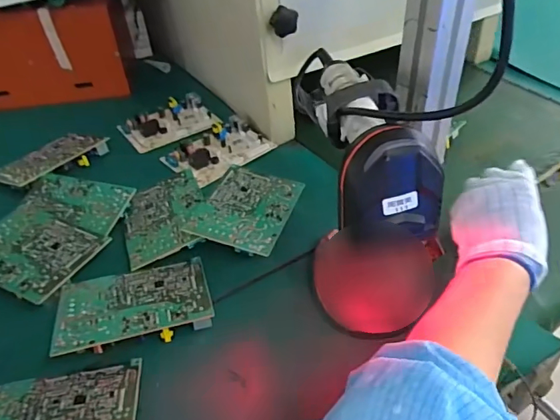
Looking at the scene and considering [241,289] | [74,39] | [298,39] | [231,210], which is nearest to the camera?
[241,289]

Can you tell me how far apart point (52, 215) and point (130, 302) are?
18.2cm

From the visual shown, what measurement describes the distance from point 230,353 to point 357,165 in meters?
0.217

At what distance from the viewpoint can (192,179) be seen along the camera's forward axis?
60.7cm

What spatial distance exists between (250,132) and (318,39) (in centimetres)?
17.1

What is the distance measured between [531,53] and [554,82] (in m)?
0.084

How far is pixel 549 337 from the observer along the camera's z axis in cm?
41.7

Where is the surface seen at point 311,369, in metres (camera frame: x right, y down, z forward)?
(0.030, 0.149, 0.443)

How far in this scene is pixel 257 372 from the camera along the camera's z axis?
421 mm

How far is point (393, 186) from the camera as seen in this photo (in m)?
0.315

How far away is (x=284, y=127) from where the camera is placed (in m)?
0.682

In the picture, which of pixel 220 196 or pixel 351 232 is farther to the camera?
pixel 220 196

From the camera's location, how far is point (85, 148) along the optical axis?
676 millimetres

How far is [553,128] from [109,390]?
0.670 m

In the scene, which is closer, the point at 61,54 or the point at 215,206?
the point at 215,206

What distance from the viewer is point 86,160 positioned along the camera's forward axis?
2.231ft

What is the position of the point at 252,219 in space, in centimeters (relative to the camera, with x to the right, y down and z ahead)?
(-3.0, 1.1, 52.9)

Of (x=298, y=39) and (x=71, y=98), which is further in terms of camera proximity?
(x=71, y=98)

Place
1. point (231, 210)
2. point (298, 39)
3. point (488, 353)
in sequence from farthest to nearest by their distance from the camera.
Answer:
point (298, 39), point (231, 210), point (488, 353)

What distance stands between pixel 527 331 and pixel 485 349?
12.3cm

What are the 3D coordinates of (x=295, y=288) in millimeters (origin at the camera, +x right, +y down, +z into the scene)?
(18, 84, 504)

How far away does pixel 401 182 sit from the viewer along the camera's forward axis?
31.4 cm

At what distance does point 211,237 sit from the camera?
1.654 feet
